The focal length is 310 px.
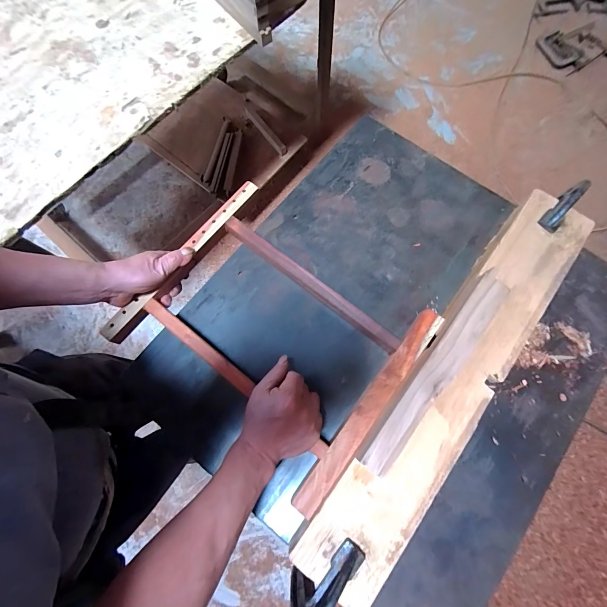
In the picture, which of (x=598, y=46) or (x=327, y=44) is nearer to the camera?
(x=327, y=44)

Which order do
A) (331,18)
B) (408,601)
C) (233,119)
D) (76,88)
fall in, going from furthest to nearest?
(233,119) > (331,18) > (76,88) > (408,601)

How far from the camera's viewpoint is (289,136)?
1520 mm

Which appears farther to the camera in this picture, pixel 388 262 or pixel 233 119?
pixel 233 119

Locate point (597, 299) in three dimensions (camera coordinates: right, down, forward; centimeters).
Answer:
(48.0, -0.7, 51.4)

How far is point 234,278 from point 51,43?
2.505 ft

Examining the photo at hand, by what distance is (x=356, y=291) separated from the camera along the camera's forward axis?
50.6cm

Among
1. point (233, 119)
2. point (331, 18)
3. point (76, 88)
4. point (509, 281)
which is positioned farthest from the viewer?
point (233, 119)

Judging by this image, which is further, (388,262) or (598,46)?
(598,46)

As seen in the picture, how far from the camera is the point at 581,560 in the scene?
3.565 feet

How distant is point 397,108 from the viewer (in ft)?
5.46

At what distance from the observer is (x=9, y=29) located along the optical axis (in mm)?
751

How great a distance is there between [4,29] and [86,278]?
2.780 ft

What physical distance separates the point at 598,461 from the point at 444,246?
1.27 meters

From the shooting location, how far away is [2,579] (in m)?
0.20

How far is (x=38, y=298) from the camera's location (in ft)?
1.26

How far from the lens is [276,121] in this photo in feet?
4.85

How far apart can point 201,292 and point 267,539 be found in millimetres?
1020

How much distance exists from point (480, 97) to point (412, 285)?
179.3 centimetres

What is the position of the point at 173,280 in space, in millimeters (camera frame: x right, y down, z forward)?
(-199, -35, 480)

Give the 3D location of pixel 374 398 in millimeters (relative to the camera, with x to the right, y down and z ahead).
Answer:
(98, 131, 433)

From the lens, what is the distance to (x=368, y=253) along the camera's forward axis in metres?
0.53

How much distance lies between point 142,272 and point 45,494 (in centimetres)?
26.2
